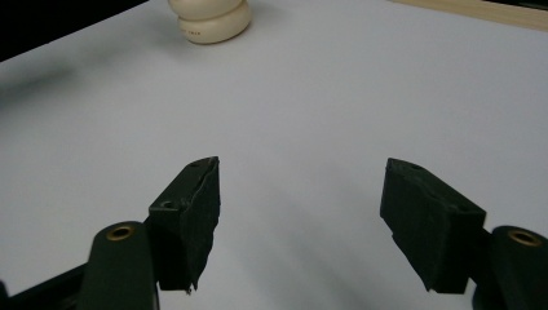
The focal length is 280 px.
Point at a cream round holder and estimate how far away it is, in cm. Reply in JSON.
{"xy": [213, 20], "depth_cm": 35.2}
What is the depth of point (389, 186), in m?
0.095
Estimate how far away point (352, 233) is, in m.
0.180
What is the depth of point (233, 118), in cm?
27.3
